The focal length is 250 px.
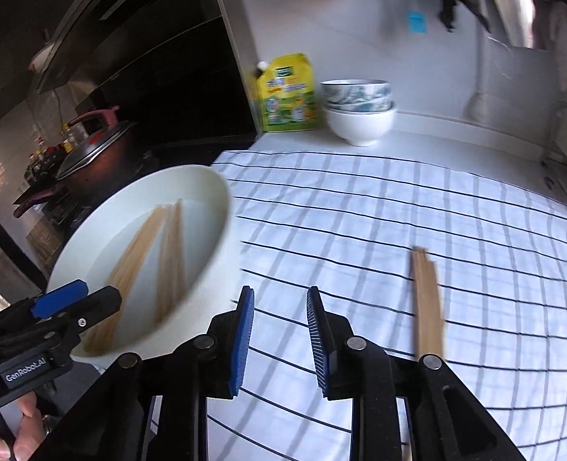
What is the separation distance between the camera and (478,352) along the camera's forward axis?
15.6 cm

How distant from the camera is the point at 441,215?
277 mm

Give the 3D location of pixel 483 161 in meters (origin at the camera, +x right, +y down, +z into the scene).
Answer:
(0.376, -0.133, 0.343)

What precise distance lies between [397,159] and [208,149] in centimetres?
42.8

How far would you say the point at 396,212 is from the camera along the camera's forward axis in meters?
0.295

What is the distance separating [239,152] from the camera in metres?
0.474

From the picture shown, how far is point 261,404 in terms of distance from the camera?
0.172 meters

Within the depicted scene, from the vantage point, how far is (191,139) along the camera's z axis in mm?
614

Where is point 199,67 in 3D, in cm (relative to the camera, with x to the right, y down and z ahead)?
(-18.3, -36.2, 44.4)

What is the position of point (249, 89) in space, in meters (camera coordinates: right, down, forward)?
(-0.071, -0.300, 0.468)

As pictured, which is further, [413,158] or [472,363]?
[413,158]

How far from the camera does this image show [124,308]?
241 millimetres

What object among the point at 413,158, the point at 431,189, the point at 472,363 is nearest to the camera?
the point at 472,363

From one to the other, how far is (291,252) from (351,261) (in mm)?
69

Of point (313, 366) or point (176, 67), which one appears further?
point (176, 67)

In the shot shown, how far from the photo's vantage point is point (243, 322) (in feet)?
0.288

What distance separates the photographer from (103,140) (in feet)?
1.105

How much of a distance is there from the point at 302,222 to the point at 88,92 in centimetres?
96.5

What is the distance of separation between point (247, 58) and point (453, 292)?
54.5cm

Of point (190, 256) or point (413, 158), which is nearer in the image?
point (190, 256)

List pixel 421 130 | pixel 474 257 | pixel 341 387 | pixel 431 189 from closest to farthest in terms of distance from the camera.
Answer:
pixel 341 387 < pixel 474 257 < pixel 431 189 < pixel 421 130

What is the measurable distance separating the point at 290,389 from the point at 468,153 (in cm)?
48.8

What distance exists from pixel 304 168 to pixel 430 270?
24.9 cm
